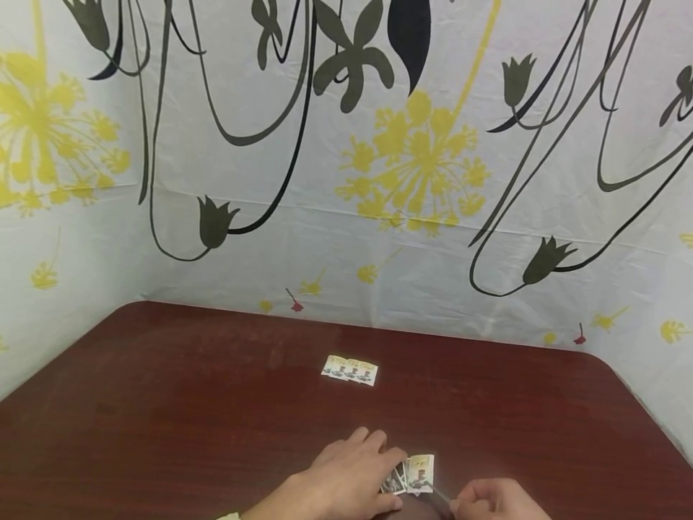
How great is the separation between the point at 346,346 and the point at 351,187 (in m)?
0.33

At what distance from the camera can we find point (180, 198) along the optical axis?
60.6cm

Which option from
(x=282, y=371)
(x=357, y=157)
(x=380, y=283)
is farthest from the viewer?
(x=380, y=283)

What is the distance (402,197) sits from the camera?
569 mm

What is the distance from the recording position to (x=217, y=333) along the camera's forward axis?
0.67 meters

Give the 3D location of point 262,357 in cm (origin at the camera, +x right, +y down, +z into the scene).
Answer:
(-14.6, 19.0, 61.9)

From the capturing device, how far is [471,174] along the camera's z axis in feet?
1.78

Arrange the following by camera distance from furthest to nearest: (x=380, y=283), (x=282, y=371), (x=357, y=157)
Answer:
(x=380, y=283)
(x=282, y=371)
(x=357, y=157)

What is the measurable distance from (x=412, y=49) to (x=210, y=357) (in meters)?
0.61

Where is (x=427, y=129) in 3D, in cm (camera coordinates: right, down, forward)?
(12.4, -22.1, 51.7)

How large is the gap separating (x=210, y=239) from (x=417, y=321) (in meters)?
0.44

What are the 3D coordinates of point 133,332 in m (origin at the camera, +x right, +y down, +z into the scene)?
(-0.383, 0.145, 0.654)

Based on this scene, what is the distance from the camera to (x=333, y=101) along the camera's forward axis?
500 mm

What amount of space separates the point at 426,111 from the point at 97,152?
19.82 inches

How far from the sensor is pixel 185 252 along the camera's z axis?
655 millimetres

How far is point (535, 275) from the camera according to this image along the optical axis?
62.6 cm

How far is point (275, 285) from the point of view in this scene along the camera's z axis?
0.69 m

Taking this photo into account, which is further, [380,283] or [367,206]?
[380,283]

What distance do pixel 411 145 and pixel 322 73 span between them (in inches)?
6.59

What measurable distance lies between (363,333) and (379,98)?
0.47 metres

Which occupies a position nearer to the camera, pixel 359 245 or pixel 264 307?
pixel 359 245

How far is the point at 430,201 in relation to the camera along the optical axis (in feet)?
1.89

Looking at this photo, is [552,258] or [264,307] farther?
[264,307]
